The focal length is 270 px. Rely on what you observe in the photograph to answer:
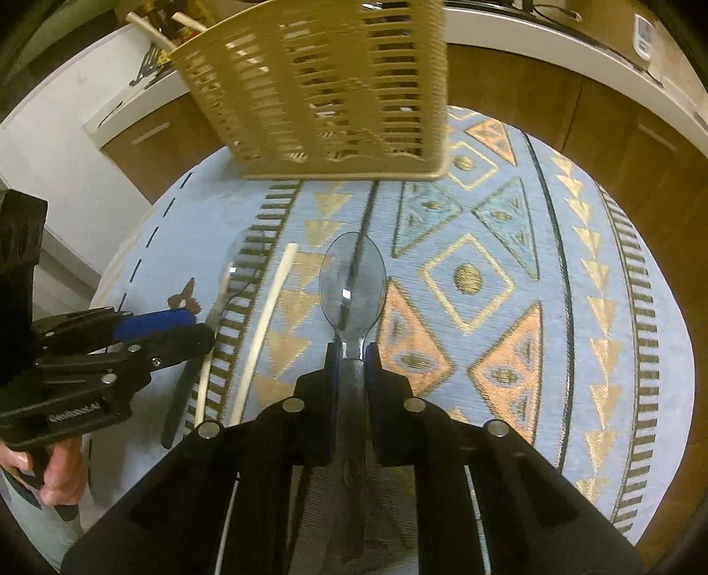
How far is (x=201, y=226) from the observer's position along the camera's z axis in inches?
8.45

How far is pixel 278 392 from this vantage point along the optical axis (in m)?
0.14

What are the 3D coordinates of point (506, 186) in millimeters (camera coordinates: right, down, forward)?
(112, -73, 166)

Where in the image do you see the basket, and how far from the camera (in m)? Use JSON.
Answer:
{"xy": [328, 89], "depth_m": 0.129}

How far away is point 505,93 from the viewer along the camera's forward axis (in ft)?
0.86

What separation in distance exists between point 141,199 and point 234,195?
63.3 cm

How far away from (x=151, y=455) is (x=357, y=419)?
160mm

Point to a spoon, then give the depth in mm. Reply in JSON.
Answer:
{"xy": [353, 283], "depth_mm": 150}

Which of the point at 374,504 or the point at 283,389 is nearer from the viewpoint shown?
the point at 374,504

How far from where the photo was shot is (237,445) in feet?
0.21

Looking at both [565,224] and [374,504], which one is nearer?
[374,504]

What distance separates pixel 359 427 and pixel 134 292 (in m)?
0.24

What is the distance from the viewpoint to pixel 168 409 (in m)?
0.14

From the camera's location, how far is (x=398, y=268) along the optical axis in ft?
0.51

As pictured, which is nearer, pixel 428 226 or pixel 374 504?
pixel 374 504

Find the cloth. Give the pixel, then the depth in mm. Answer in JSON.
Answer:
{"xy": [575, 354], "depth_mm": 110}

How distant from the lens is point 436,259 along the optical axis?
15.3 cm

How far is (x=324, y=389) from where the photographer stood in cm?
9.2

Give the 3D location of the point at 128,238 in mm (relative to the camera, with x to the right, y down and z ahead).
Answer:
(-279, -62, 250)

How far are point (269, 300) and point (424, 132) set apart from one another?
145 mm
